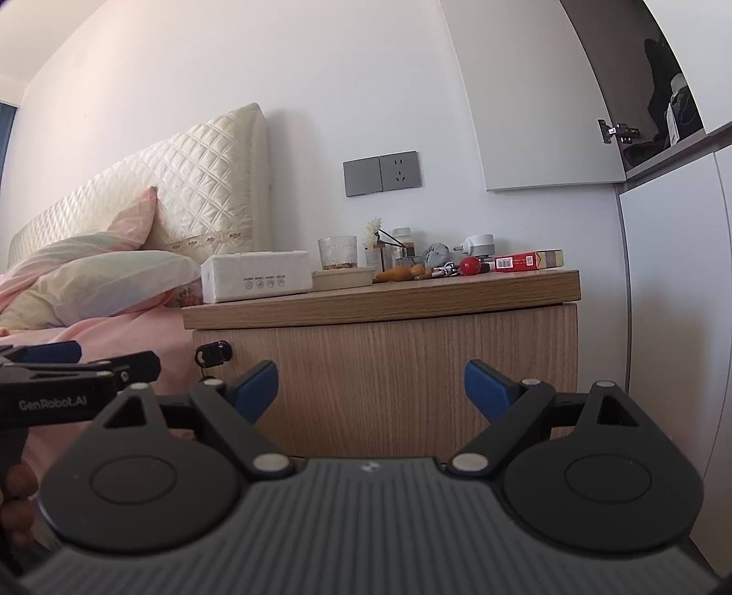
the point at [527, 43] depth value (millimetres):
610
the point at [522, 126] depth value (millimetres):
636
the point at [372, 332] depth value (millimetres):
288
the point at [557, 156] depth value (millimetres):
622
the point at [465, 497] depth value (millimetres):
46
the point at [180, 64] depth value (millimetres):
850
